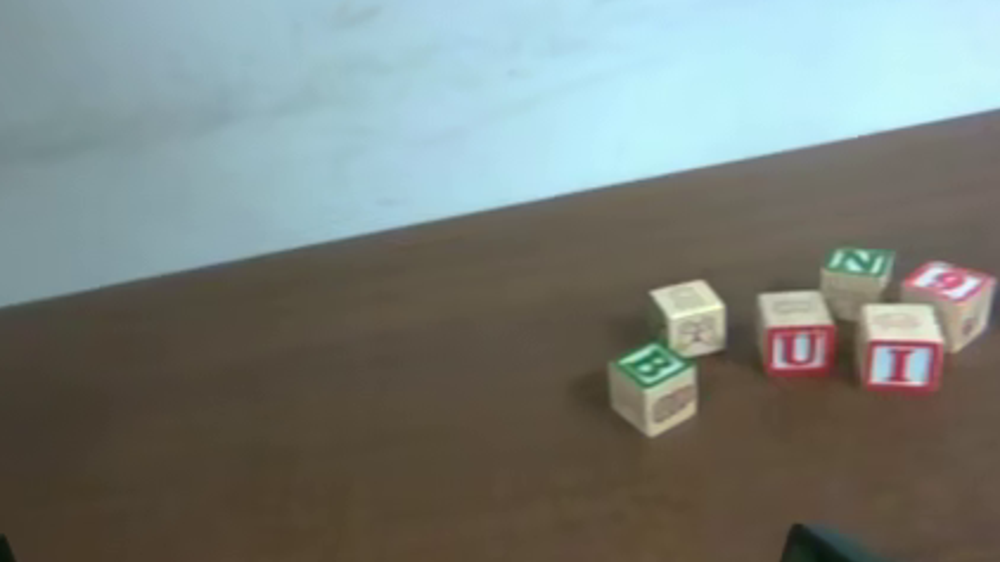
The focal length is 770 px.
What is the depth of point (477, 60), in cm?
57.4
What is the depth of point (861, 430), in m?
0.351
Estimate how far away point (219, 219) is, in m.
0.636
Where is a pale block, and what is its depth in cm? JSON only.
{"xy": [683, 304], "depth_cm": 41.3}
